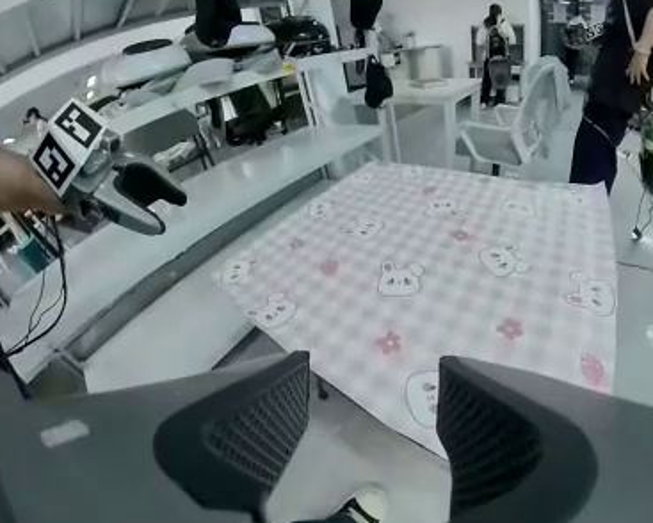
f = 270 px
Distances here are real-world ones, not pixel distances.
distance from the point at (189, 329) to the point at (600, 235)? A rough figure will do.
Around 157 cm
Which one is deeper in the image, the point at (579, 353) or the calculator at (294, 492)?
Not in this picture
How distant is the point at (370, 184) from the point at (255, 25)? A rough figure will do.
Around 79 cm
